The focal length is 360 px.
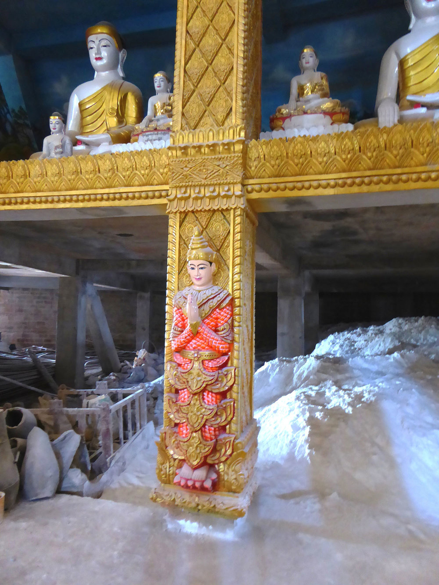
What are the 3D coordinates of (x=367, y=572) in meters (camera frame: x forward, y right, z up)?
(1.83, 0.76, -1.44)

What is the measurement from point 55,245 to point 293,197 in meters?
4.58

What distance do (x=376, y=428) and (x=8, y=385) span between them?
6377 millimetres

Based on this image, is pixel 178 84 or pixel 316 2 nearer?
pixel 178 84

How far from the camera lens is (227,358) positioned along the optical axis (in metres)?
2.30

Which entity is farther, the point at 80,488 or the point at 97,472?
the point at 97,472

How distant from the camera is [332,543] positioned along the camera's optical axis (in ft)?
6.68

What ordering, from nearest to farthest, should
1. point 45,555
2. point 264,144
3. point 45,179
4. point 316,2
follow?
1. point 45,555
2. point 264,144
3. point 45,179
4. point 316,2

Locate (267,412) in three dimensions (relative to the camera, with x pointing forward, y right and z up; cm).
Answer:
(371, 50, -125)

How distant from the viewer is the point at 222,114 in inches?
99.5

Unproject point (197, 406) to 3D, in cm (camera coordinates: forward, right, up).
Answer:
(229, -14, -74)

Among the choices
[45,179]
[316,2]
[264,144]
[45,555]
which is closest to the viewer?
[45,555]

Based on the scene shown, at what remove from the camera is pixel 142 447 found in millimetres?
3600

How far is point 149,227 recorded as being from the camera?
437 cm

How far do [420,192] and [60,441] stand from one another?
324cm

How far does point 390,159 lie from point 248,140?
959 millimetres

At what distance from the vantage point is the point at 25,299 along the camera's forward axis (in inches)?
473

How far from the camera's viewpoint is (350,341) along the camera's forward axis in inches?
253

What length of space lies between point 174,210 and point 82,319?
5.16 metres

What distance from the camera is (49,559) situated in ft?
6.38

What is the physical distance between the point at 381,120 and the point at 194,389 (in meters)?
2.28

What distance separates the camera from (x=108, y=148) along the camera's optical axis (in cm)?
305
